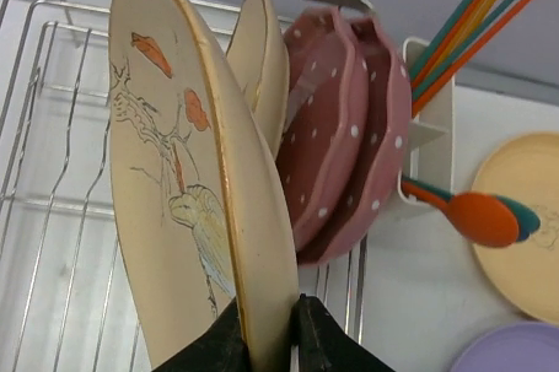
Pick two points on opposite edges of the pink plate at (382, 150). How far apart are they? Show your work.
Actual size ≈ 13.8 cm
Edges: (339, 254), (389, 40)
Apparent size = √((389 - 339)² + (254 - 40)²) = 220 px
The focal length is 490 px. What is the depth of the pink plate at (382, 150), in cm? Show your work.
Depth = focal length × actual size / apparent size = 490 × 13.8 / 220 = 30.7 cm
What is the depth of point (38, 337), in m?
0.407
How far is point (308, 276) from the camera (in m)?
0.451
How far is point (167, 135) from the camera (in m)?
0.207
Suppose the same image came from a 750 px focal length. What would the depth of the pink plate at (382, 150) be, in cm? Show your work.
Depth = focal length × actual size / apparent size = 750 × 13.8 / 220 = 47.0 cm
